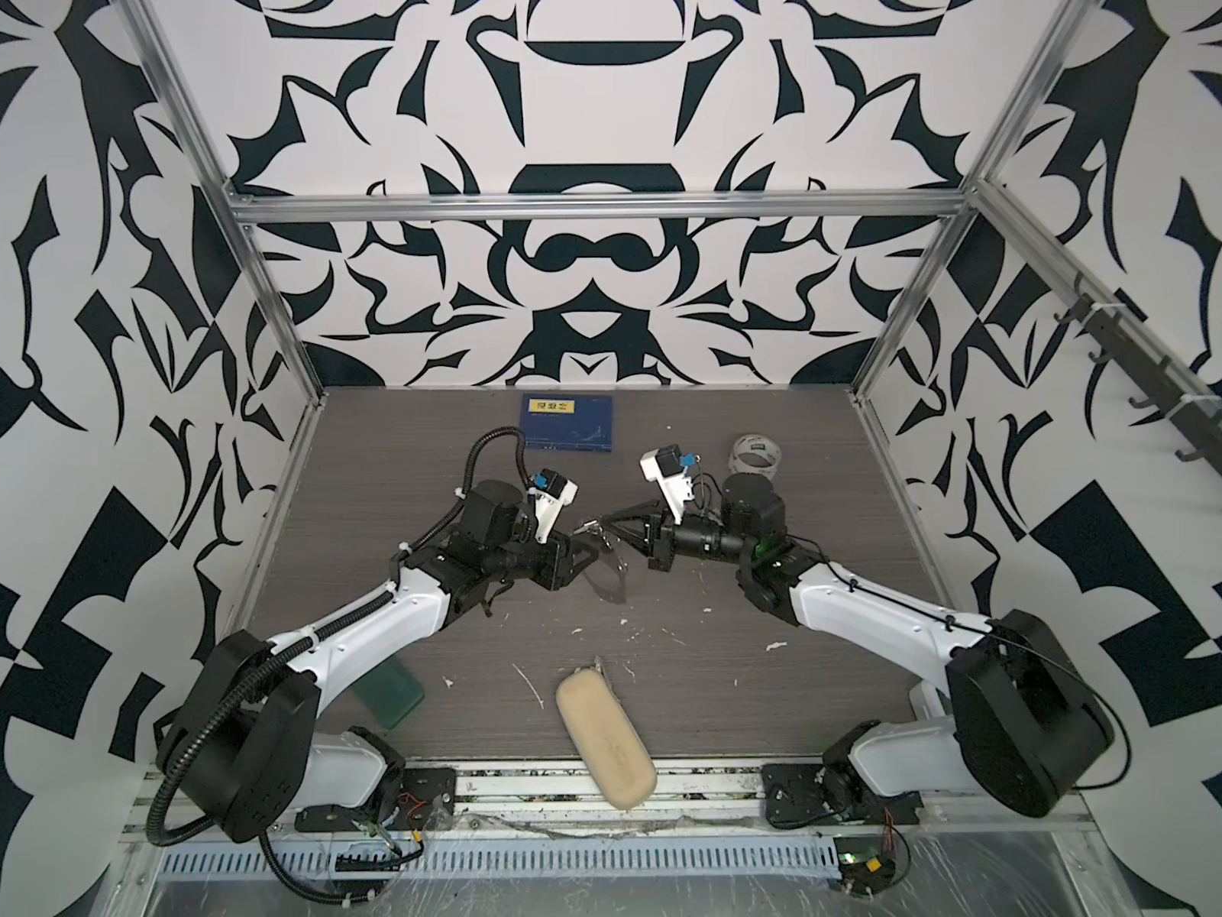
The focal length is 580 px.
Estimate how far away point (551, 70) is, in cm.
80.8
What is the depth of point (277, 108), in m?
0.845
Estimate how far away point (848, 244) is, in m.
1.027
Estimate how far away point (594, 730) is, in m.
0.785
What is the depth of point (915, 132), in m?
0.876
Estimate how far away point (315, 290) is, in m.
1.085
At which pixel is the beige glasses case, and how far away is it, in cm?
(612, 740), 76.2 cm
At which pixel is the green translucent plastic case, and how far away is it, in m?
(392, 692), 0.831 m
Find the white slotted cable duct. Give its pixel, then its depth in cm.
(551, 856), 71.7 cm
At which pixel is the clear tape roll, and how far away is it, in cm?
(748, 454), 112.2 cm
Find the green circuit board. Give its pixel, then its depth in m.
(861, 860), 0.722 m
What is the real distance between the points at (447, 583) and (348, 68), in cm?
71.7
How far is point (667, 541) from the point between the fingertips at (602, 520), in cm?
10.8
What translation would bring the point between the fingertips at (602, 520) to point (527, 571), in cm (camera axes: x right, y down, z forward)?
-9.7, 5.8, -4.3
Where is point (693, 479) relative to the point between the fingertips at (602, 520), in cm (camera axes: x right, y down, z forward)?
11.0, -5.8, -5.4
